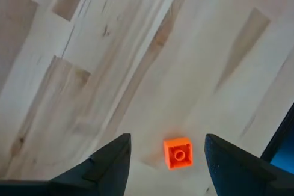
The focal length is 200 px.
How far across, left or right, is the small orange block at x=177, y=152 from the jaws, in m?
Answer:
right: 0.021 m
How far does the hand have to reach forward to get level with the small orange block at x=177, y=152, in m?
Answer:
0.127 m
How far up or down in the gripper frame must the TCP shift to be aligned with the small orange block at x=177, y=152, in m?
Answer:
down: 0.086 m
